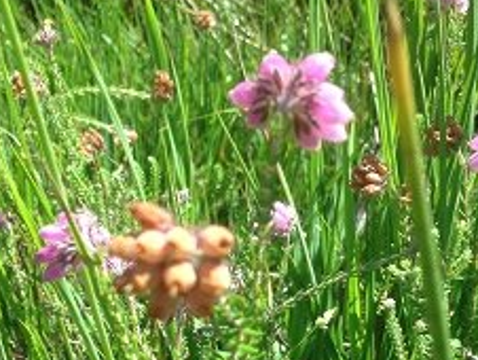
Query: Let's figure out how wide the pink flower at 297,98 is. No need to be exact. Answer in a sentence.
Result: The estimated width of the pink flower at 297,98 is 2 centimetres.
